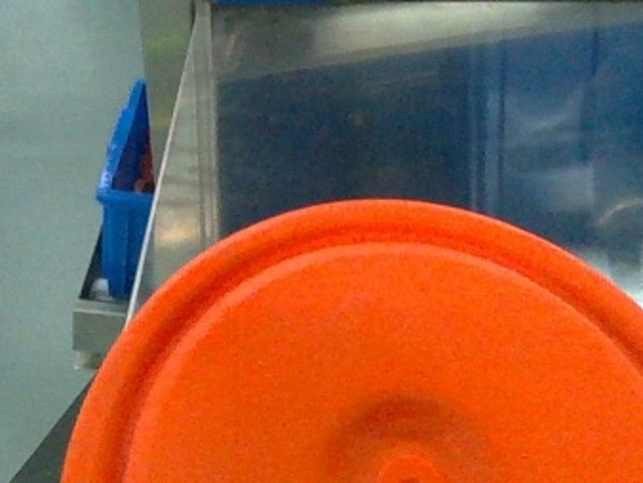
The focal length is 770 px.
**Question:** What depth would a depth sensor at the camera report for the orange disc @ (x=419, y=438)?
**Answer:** 6.8 cm

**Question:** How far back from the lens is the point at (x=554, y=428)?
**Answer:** 6.7 cm

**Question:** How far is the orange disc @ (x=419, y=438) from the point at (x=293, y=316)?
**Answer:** 1.5 cm

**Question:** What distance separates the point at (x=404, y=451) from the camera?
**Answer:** 6.8 cm

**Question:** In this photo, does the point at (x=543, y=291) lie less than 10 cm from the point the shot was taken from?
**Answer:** yes

